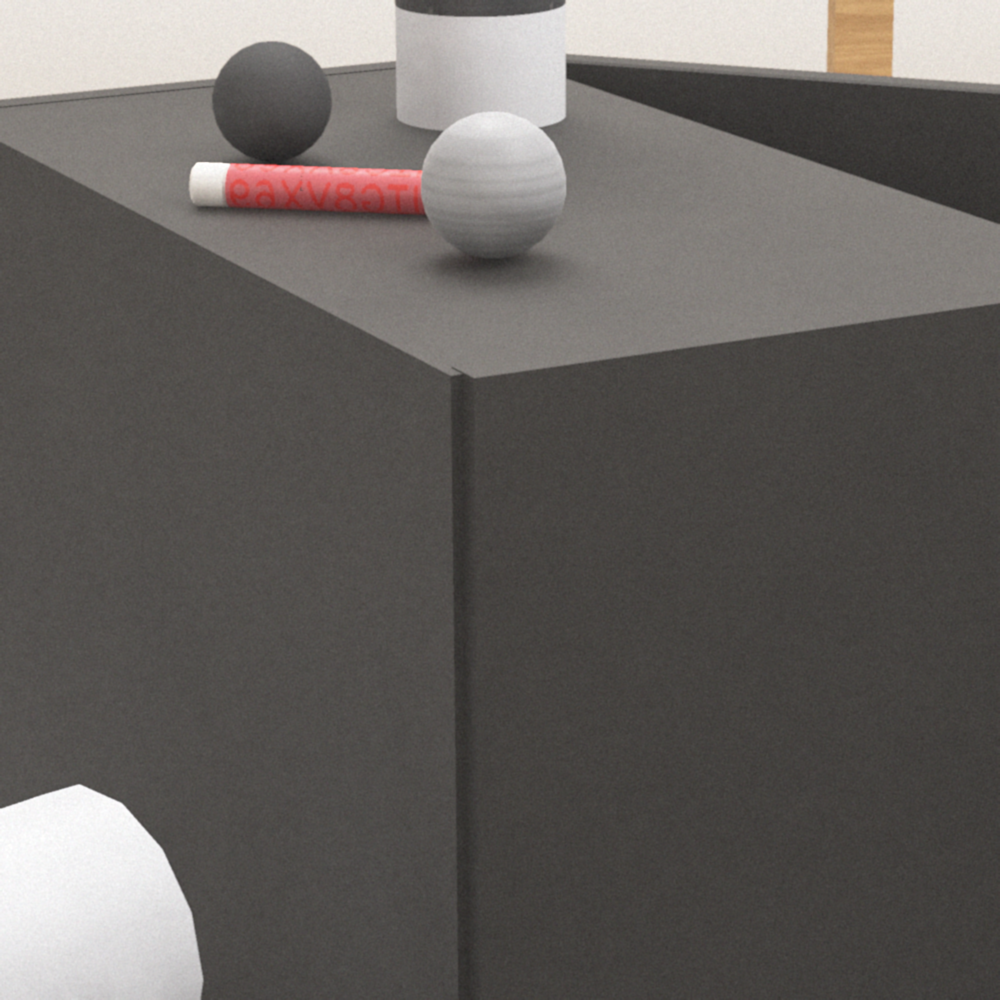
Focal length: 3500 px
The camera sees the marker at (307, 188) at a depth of 109 cm.
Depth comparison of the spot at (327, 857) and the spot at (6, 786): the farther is the spot at (6, 786).
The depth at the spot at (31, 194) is 118 cm.
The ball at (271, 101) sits 114 cm from the camera.
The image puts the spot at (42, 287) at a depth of 119 cm.
